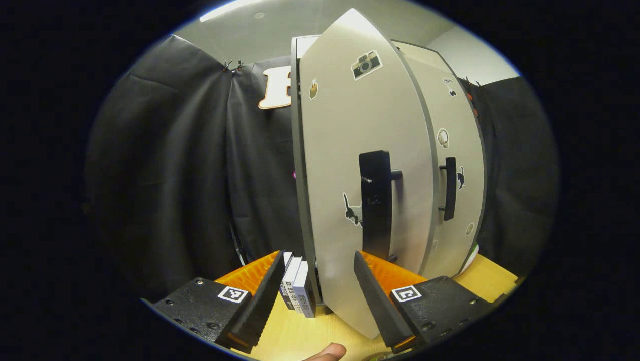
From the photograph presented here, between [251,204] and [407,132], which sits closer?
[407,132]

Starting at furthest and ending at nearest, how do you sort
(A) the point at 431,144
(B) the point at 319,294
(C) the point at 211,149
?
(C) the point at 211,149 > (B) the point at 319,294 > (A) the point at 431,144

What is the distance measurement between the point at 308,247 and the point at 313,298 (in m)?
0.244

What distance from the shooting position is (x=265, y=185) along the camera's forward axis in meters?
0.700

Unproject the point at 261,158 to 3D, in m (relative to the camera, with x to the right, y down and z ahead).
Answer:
(-0.266, -0.116, 0.690)

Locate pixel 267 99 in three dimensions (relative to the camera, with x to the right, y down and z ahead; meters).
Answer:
(-0.247, -0.438, 0.649)

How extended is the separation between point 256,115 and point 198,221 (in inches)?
22.92

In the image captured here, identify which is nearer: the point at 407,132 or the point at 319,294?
the point at 407,132

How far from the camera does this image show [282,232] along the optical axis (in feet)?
2.356

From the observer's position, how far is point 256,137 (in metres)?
0.681

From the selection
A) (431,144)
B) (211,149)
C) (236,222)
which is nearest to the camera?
(431,144)

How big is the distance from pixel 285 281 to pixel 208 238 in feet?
1.161

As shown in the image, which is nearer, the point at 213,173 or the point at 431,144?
the point at 431,144

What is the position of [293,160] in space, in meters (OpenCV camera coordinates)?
(-0.118, -0.102, 0.692)

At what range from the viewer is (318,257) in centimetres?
31.2

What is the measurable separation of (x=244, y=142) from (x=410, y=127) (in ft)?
2.379

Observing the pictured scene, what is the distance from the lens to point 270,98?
0.648 meters

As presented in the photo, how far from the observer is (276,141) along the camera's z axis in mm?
683

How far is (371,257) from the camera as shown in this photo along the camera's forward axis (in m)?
0.116

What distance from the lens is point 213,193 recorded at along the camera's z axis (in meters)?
0.550

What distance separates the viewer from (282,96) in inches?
25.42

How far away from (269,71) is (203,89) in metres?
0.367

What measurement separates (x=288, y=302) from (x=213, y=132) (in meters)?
0.823
